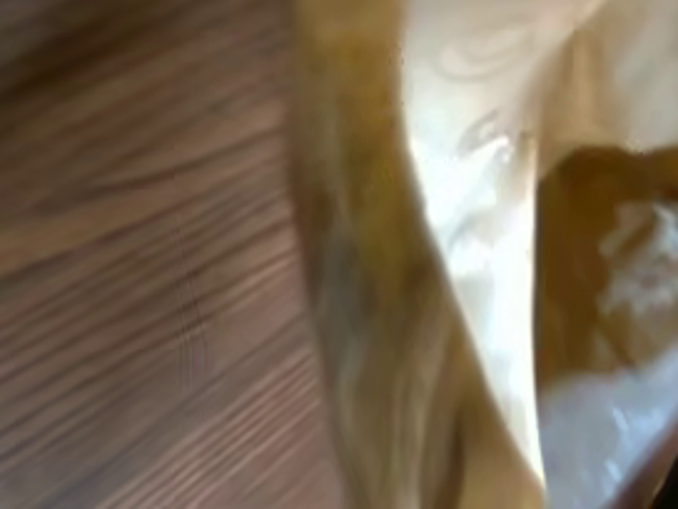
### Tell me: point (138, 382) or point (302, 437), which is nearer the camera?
point (138, 382)

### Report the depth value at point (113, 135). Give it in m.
0.23

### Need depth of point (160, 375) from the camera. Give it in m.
0.24

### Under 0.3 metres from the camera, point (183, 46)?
Yes

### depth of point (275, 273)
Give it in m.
0.28

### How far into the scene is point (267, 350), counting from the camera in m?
0.28

